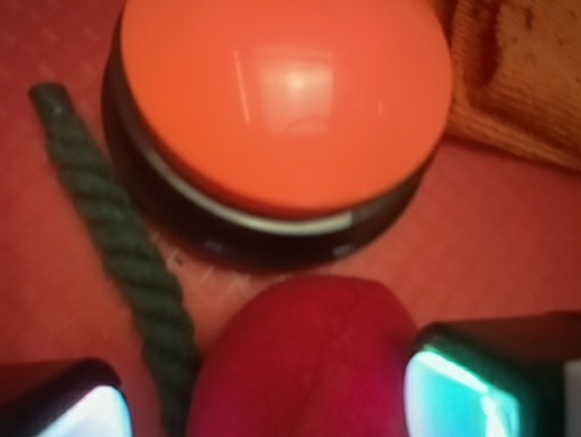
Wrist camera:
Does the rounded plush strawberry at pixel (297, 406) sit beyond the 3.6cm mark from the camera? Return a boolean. True
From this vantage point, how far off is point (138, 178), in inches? It's about 3.2in away.
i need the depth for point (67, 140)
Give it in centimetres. Estimated at 8.7cm.
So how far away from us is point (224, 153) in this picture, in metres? Somewhere near 0.069m.
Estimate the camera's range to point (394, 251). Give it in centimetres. Point (394, 251) sits about 10.8cm away.
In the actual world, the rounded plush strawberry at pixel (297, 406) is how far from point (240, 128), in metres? Straight line: 0.048m.
